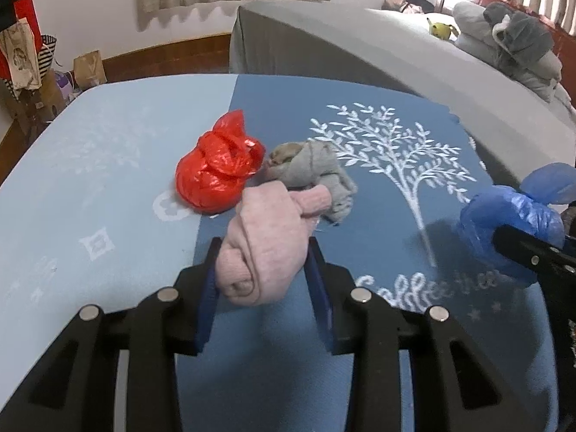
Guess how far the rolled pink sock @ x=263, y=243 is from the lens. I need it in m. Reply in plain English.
The camera is separated from the rolled pink sock @ x=263, y=243 by 0.095 metres.
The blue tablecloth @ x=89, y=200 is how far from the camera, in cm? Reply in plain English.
Along the camera's viewing axis, the blue tablecloth @ x=89, y=200 is 19.6 centimetres out.
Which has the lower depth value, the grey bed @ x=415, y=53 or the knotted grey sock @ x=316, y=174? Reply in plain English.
Between the grey bed @ x=415, y=53 and the knotted grey sock @ x=316, y=174, the one that comes first in depth is the knotted grey sock.
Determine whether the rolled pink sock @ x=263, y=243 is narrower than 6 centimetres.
Yes
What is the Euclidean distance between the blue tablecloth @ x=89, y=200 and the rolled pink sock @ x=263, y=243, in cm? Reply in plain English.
The blue tablecloth @ x=89, y=200 and the rolled pink sock @ x=263, y=243 sit about 18.4 centimetres from each other.
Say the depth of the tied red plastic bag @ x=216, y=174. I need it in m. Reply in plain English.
From where the picture was taken, the tied red plastic bag @ x=216, y=174 is about 0.175 metres away.
